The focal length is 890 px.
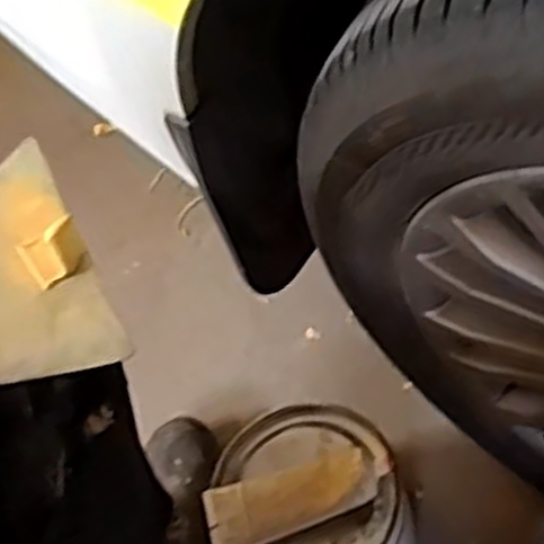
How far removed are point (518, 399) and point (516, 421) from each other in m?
0.022

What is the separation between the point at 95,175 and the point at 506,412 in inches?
25.91

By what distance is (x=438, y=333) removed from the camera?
65.4cm

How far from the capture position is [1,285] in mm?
439

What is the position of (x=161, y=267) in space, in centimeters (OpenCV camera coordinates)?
(-12.5, -0.7, 106.1)

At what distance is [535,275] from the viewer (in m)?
0.511

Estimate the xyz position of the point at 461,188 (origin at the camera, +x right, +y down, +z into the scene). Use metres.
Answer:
(0.103, -0.045, 0.474)

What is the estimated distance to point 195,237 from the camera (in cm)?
107.6

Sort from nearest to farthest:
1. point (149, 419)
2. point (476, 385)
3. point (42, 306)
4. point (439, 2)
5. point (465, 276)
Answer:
1. point (439, 2)
2. point (42, 306)
3. point (465, 276)
4. point (476, 385)
5. point (149, 419)

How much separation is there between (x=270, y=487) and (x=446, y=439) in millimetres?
233

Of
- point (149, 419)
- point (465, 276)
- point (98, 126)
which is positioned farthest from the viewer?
point (98, 126)

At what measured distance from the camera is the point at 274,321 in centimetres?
99.5

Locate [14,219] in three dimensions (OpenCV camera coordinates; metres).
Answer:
(-0.120, -0.026, 0.442)

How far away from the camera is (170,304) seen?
3.402 ft

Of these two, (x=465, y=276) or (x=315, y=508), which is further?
(x=315, y=508)

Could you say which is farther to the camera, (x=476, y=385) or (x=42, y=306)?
(x=476, y=385)

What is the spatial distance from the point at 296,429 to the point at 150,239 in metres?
0.391

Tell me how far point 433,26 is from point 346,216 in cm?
18.4

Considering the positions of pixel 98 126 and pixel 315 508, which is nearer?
pixel 315 508

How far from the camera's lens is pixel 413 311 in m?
0.641

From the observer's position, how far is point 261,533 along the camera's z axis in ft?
2.316

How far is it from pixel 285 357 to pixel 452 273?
0.432 m

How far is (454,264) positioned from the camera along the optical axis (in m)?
0.564
